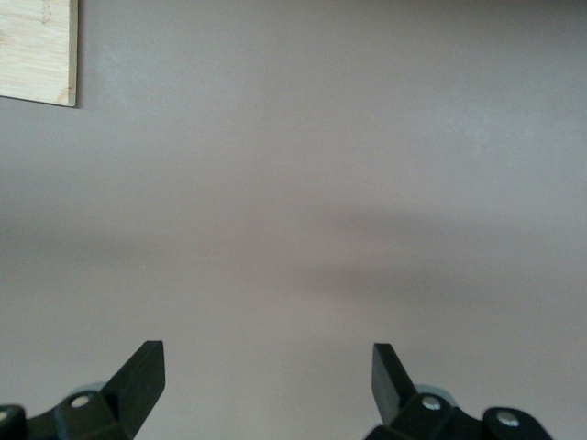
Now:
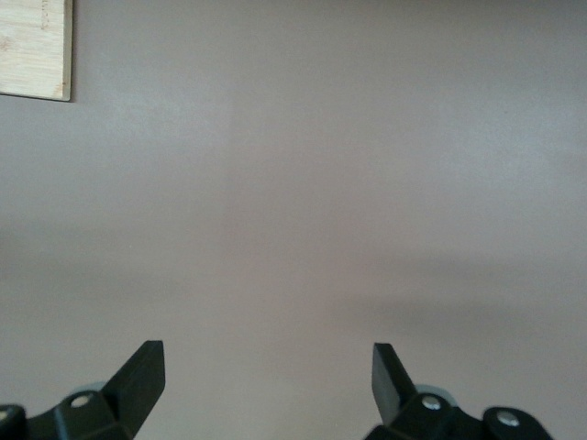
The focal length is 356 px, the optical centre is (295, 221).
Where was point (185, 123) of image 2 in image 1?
[207, 137]
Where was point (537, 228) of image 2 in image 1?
[557, 254]
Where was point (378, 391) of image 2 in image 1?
on the gripper
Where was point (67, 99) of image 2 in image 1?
[72, 105]
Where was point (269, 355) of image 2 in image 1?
[286, 373]
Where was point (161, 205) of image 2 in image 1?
[178, 223]
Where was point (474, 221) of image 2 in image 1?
[497, 246]
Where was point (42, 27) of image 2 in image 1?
[43, 20]
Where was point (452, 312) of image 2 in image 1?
[469, 332]
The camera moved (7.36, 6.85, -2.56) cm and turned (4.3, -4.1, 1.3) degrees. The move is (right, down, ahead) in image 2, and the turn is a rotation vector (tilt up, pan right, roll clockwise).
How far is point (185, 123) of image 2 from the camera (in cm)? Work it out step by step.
Match in image 1: (207, 137)
Lens distortion: small
Without the rotation = (207, 137) rotated by (-4.3, 4.1, -1.3) degrees = (233, 167)
Shift in x = 233 - 185 = 48 px
Pixels from centre = 233 - 295 = -62 px
Depth = (focal length × move right - pixels from centre × move ahead) / shift = (356 × 7.36 - (-62) × (-2.56)) / 48 = (2620.16 - 158.72) / 48 = 2461.44 / 48 = 51.3 cm
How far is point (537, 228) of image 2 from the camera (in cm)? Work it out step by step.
Match in image 1: (557, 254)
Lens distortion: small
Without the rotation = (557, 254) rotated by (-4.3, 4.1, -1.3) degrees = (602, 277)
Shift in x = 602 - 537 = 65 px
Pixels from centre = 602 - 295 = 307 px
Depth = (focal length × move right - pixels from centre × move ahead) / shift = (356 × 7.36 - 307 × (-2.56)) / 65 = (2620.16 - (-785.92)) / 65 = 3406.08 / 65 = 52.4 cm
